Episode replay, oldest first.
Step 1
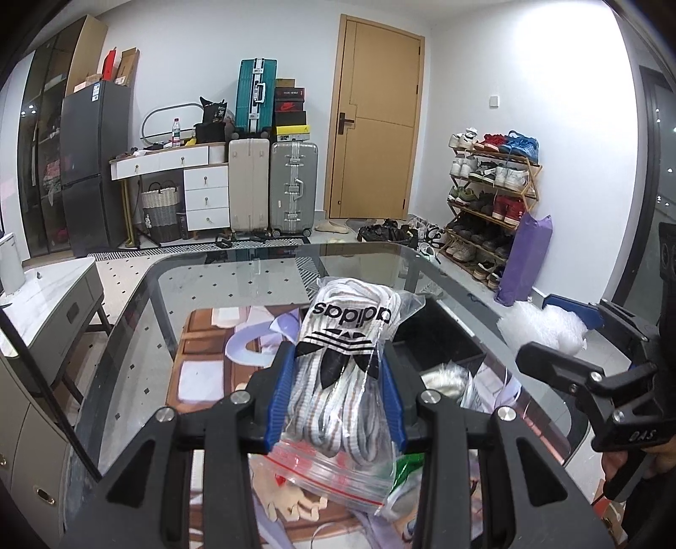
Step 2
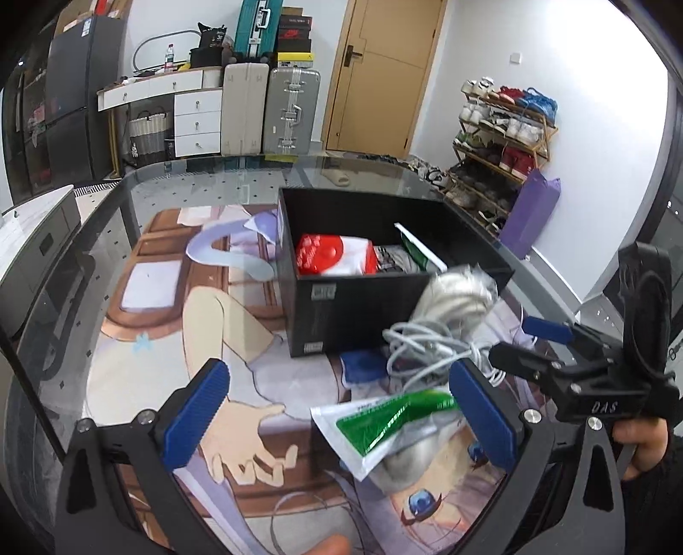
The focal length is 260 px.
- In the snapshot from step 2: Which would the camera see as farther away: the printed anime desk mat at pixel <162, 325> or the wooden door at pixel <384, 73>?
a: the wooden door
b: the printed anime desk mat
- a
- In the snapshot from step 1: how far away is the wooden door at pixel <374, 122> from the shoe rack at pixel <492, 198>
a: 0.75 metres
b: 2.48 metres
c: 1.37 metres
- c
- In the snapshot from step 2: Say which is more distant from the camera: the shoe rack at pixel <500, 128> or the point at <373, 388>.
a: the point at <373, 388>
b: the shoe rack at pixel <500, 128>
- b
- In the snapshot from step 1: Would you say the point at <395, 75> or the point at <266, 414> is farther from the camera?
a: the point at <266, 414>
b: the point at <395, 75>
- b
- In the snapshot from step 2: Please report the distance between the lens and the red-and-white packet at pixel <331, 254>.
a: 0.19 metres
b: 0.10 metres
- a
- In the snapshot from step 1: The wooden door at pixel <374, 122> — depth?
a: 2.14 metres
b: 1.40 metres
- a
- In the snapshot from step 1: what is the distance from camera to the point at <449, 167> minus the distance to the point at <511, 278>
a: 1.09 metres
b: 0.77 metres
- b
